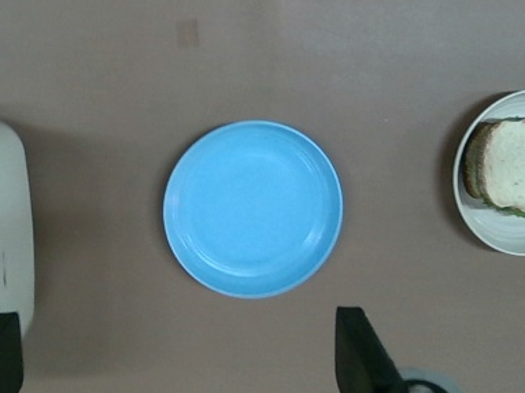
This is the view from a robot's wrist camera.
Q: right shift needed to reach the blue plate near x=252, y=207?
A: yep
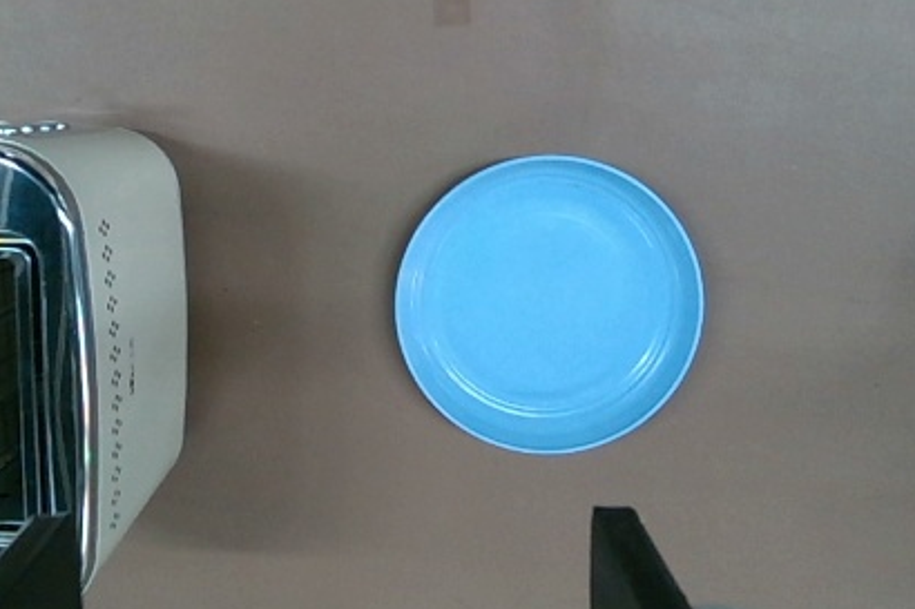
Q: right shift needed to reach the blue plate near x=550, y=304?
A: yep
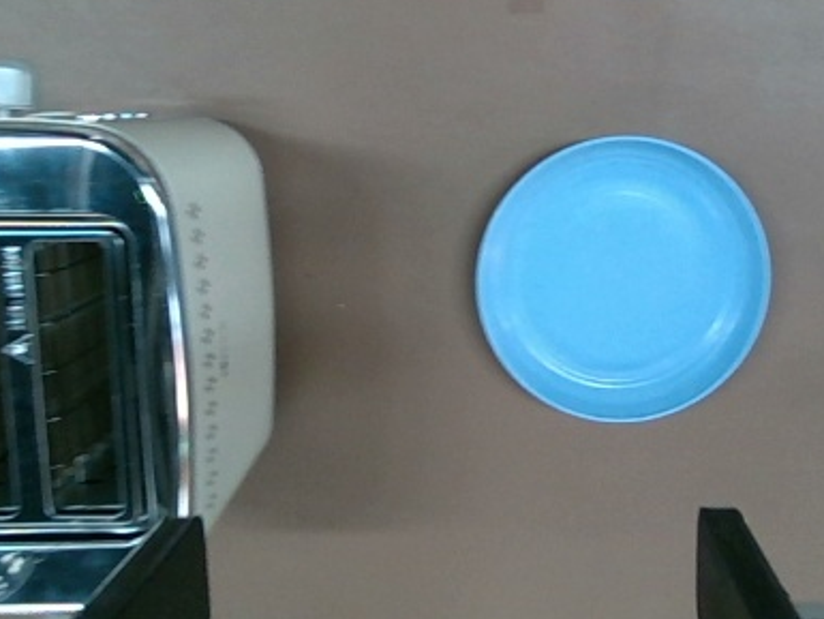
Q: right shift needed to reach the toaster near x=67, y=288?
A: nope
